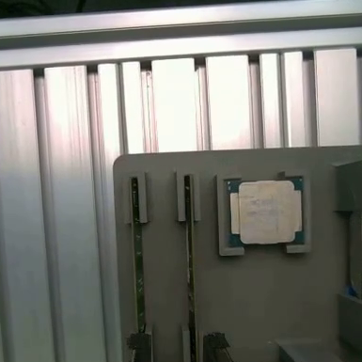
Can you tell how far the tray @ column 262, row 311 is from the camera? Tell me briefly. Roughly 27.1 cm from the viewpoint.
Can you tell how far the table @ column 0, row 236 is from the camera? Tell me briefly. Roughly 28.0 cm from the viewpoint.
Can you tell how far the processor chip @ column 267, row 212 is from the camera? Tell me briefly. Roughly 25.5 cm from the viewpoint.
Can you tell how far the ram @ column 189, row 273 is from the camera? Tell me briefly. Roughly 26.1 cm from the viewpoint.
